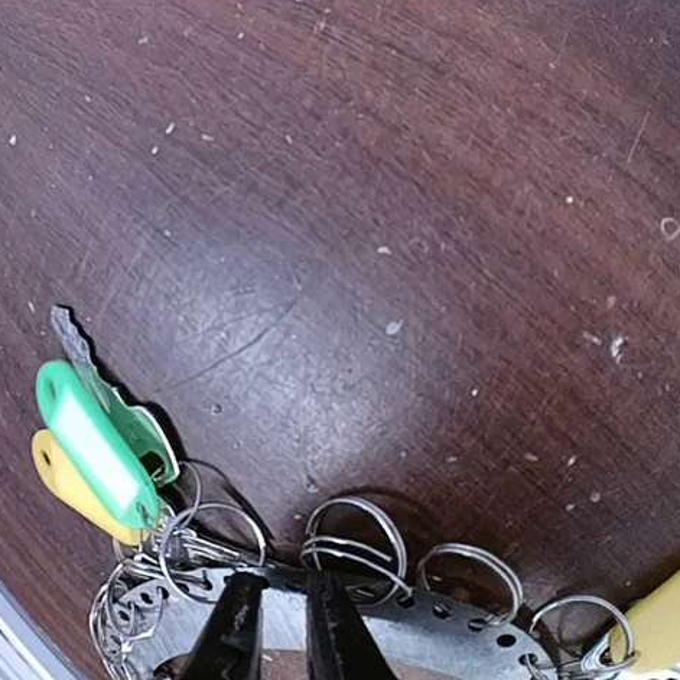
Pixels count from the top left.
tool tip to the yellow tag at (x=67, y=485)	67 millimeters.
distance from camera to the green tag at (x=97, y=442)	108 millimeters.
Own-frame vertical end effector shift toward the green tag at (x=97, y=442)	Up.
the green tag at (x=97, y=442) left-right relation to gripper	Left.
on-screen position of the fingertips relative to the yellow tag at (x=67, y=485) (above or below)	Below.
